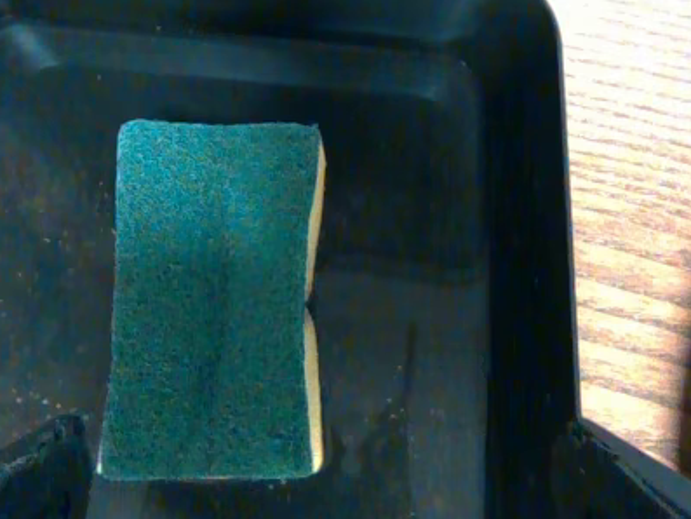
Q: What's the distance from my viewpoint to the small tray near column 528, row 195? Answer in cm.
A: Approximately 16.9 cm.
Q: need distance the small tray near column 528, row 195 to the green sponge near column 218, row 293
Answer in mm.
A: ~95 mm
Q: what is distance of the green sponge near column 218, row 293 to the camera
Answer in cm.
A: It's 13.8 cm away.
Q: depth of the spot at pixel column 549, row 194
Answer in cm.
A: 15.8 cm from the camera.
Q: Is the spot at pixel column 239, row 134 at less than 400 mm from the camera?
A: Yes
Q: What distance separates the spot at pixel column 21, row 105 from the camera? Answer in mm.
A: It's 177 mm away.
